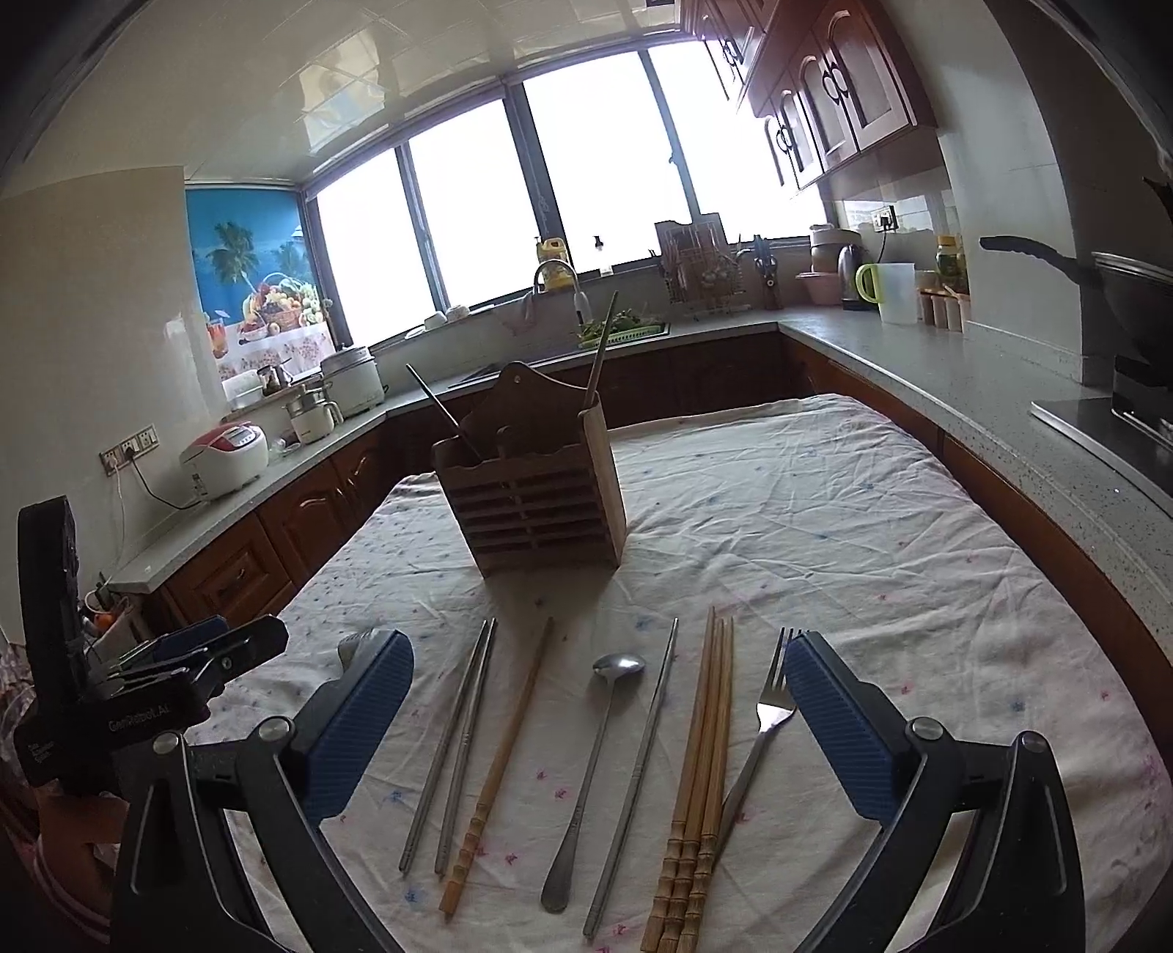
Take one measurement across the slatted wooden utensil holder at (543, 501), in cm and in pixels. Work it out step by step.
True span ≈ 19.0 cm
Edge pixels: (504, 369), (545, 567)
Span in pixels = √((545 - 504)² + (567 - 369)²) = 202 px
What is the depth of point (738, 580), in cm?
33.7
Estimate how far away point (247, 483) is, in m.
1.168
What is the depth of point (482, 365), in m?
2.010
